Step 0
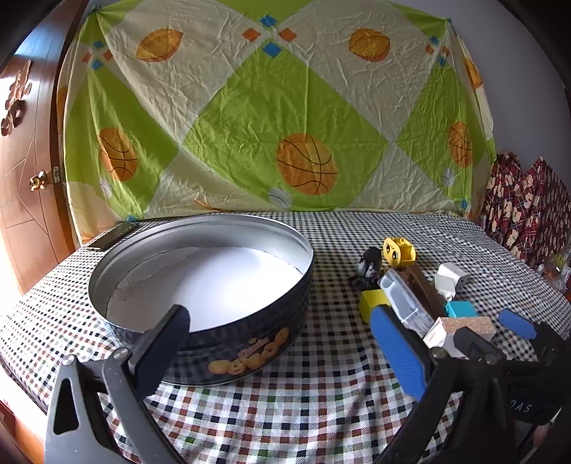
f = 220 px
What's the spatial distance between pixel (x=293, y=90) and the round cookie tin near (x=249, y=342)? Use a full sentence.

The Euclidean distance from pixel (x=293, y=90) to the round cookie tin near (x=249, y=342) measures 522 millimeters.

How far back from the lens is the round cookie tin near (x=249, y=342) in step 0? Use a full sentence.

Looking through the camera, the round cookie tin near (x=249, y=342) in step 0 is about 149 millimeters away.

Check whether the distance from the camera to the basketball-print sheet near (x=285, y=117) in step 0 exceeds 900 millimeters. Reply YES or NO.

NO

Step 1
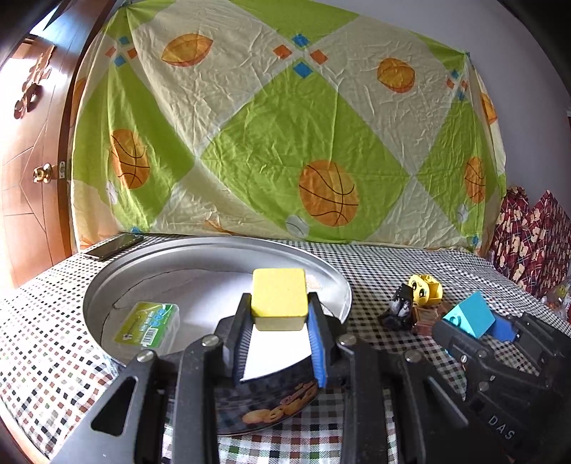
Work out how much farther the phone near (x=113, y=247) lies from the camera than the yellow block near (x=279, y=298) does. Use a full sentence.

Along the depth axis, the phone near (x=113, y=247) lies beyond the yellow block near (x=279, y=298) by 289 millimeters.

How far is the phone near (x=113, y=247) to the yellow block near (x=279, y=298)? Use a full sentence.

distance from the phone near (x=113, y=247) to the yellow block near (x=279, y=298) is roughly 481 millimeters

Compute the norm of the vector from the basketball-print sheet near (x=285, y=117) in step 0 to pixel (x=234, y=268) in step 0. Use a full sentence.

A straight line from the basketball-print sheet near (x=285, y=117) in step 0 to pixel (x=234, y=268) in step 0 would be 371 millimeters long.

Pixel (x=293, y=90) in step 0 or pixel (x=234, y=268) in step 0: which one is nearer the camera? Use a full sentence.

Measured from the camera, the closer of pixel (x=293, y=90) in step 0 and pixel (x=234, y=268) in step 0 is pixel (x=234, y=268) in step 0.

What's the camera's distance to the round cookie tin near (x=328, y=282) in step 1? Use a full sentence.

The depth of the round cookie tin near (x=328, y=282) in step 1 is 249 millimeters.

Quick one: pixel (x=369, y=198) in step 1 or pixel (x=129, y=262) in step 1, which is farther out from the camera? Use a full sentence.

As for pixel (x=129, y=262) in step 1 and pixel (x=369, y=198) in step 1, the farther away is pixel (x=369, y=198) in step 1.

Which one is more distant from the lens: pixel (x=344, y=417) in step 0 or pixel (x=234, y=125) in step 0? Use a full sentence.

Between pixel (x=344, y=417) in step 0 and pixel (x=234, y=125) in step 0, the more distant from the lens is pixel (x=234, y=125) in step 0.

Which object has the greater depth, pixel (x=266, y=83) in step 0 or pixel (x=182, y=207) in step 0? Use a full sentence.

Comparing how far pixel (x=266, y=83) in step 0 and pixel (x=182, y=207) in step 0 are from the camera, the farther is pixel (x=182, y=207) in step 0.

